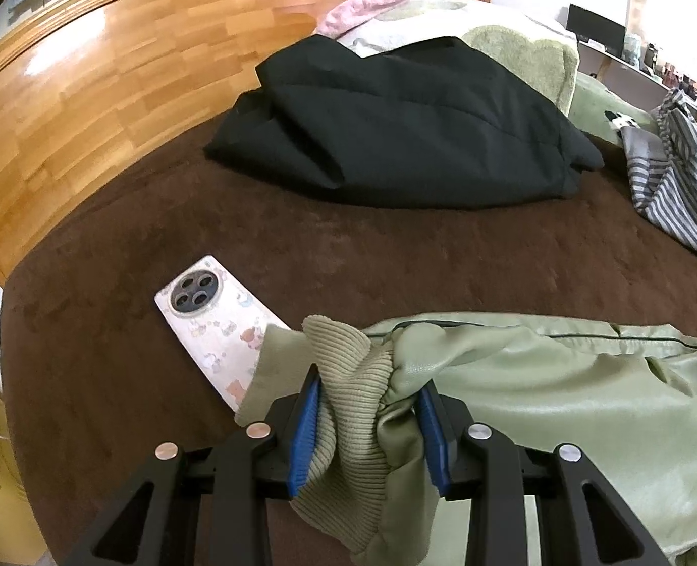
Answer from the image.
**More than 790mm between the camera and the spot at (299,144)? Yes or no?**
No

**Tell me which of the spot at (320,197) and the spot at (330,403) is more distant from the lens.**
spot at (320,197)

**Estimate how far the spot at (299,144) lies from the spot at (356,263) in the physical scene. In mm, please.**
185

**Can you measure the spot at (527,178) to the spot at (523,176) (mm)?**
7

**Please tell me the depth of the spot at (356,263) as seen from the camera. In mm, please.**
289

**If I'm looking through this camera, how far away is the spot at (527,178) (mm)?**
331

**What's the distance from my viewpoint to the spot at (324,448) (mm)?**
91

